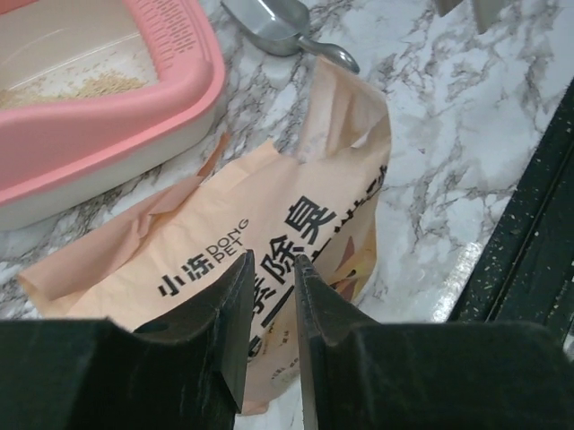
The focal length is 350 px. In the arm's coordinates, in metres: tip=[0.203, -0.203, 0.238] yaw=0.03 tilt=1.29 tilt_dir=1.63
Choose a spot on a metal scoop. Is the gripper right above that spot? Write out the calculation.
Metal scoop: at (275, 24)
Going straight down, the gripper lands at: (283, 283)
Error right in the picture ≈ -0.030 m
Error up in the picture ≈ 0.396 m
Picture right, in the arm's axes = (cos(yaw), sin(yaw)) = (cos(0.03), sin(0.03)) = (1.000, 0.030)
Picture up, in the arm's axes = (-sin(yaw), cos(yaw)) = (-0.030, 1.000)
Move = error right × picture right + error up × picture up = -0.030 × (1.000, 0.030) + 0.396 × (-0.030, 1.000) = (-0.042, 0.395) m
New position = tip + move = (0.203, -0.203) + (-0.042, 0.395) = (0.161, 0.192) m
Distance to move = √((-0.042)² + 0.395²) = 0.397 m
Lined up (within 0.02 m)? 0.397 ≥ 0.02, so no
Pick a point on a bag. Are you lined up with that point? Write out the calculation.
Bag: at (272, 203)
Going straight down, the gripper lands at: (283, 283)
Error right in the picture ≈ -0.008 m
Error up in the picture ≈ 0.050 m
Picture right, in the arm's axes = (cos(yaw), sin(yaw)) = (cos(0.03), sin(0.03)) = (1.000, 0.030)
Picture up, in the arm's axes = (-sin(yaw), cos(yaw)) = (-0.030, 1.000)
Move = error right × picture right + error up × picture up = -0.008 × (1.000, 0.030) + 0.050 × (-0.030, 1.000) = (-0.009, 0.050) m
New position = tip + move = (0.203, -0.203) + (-0.009, 0.050) = (0.194, -0.153) m
Distance to move = √((-0.009)² + 0.050²) = 0.051 m
Lined up (within 0.02 m)? 0.051 ≥ 0.02, so no
